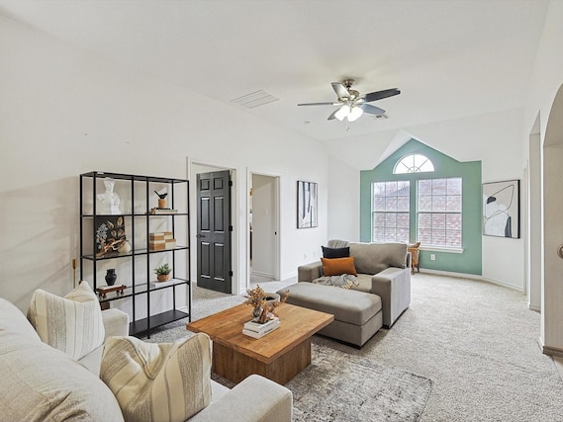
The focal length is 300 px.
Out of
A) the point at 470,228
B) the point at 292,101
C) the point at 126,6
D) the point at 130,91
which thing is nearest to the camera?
the point at 126,6

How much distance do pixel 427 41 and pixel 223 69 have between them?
210cm

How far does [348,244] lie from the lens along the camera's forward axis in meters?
4.31

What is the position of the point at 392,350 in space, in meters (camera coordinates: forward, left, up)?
(2.73, -1.04, -1.30)

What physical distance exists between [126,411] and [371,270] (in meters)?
3.47

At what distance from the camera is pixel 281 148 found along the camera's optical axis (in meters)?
5.52

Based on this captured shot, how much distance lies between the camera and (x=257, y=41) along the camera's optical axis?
9.10 feet

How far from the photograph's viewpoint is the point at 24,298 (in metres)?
2.70

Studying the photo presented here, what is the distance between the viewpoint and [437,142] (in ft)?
17.9

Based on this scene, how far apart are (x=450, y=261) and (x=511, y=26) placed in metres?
4.41

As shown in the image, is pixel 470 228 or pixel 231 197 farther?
pixel 470 228

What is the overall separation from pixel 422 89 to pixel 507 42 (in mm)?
1131

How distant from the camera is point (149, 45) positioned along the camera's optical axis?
2.91 metres

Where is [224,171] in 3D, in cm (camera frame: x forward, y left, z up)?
(477, 90, 63)

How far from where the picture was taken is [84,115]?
3.06m

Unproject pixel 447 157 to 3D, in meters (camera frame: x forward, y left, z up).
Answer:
(5.79, -3.32, 1.06)

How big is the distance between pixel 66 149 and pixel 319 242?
4925 mm

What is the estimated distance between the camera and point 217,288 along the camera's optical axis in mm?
4960

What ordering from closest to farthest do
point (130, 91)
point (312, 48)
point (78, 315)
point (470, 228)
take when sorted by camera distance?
1. point (78, 315)
2. point (312, 48)
3. point (130, 91)
4. point (470, 228)

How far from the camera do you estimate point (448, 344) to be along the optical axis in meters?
2.84

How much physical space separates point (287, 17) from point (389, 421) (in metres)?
3.01

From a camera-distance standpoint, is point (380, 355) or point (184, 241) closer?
point (380, 355)

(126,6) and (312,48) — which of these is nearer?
(126,6)
